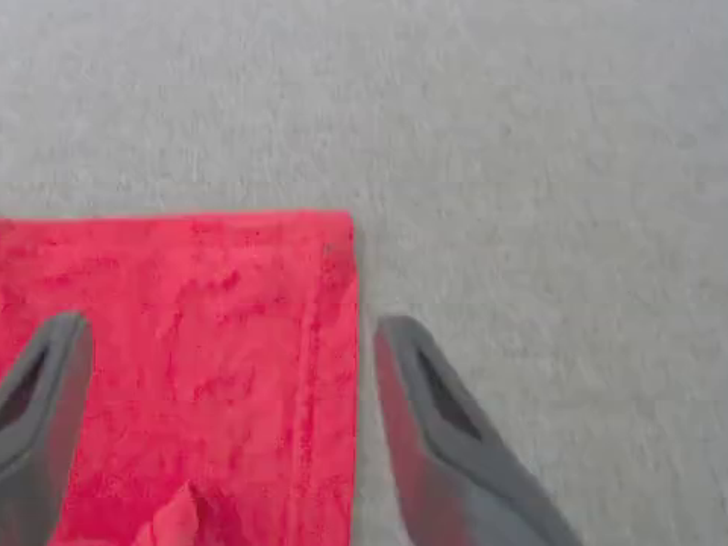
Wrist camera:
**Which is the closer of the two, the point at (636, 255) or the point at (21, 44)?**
point at (636, 255)

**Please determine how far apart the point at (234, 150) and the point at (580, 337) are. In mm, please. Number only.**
137

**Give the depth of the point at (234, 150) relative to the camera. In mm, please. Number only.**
281

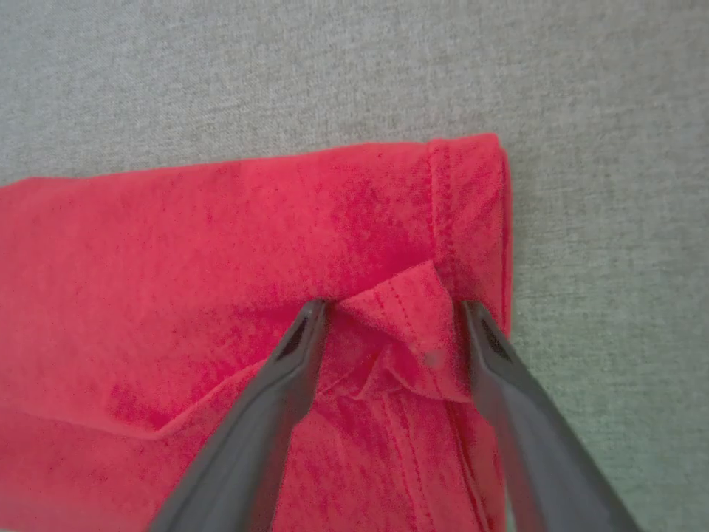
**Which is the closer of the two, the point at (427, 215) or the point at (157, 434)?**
point at (427, 215)

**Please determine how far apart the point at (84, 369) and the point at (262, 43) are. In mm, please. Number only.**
124

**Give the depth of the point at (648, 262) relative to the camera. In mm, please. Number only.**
86

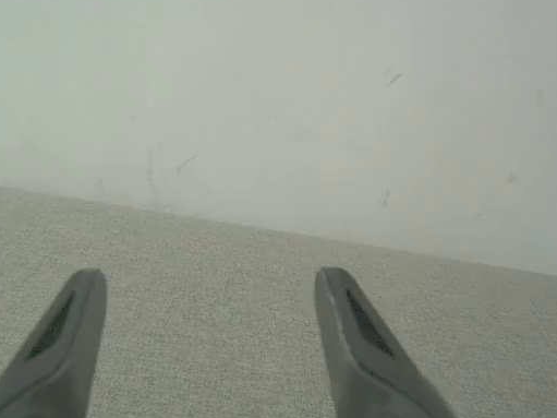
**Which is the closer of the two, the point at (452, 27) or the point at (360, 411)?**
point at (360, 411)

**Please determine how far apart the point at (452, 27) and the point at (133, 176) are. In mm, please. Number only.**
365

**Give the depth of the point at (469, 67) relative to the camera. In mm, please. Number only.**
545

